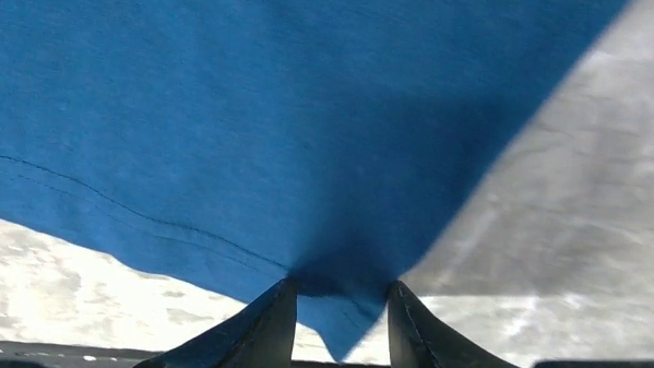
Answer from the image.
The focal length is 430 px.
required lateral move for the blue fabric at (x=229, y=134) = left
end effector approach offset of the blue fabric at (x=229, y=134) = 0.5 in
